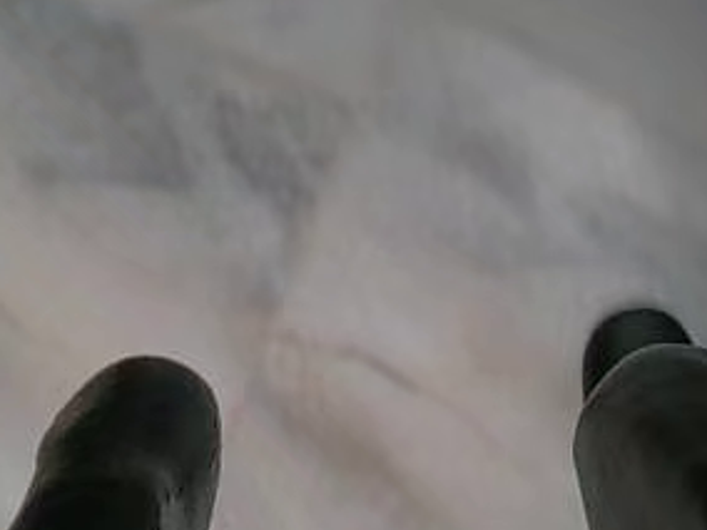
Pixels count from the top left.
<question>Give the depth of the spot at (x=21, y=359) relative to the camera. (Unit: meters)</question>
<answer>0.624</answer>
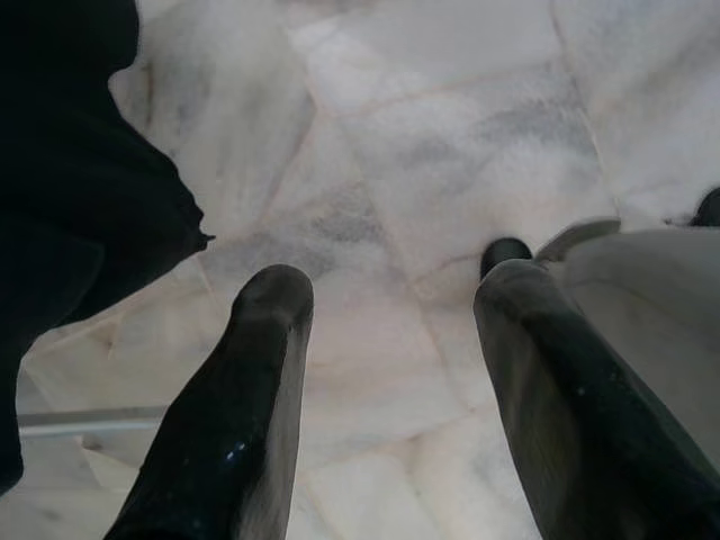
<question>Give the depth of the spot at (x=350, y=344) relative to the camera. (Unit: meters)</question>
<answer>0.627</answer>
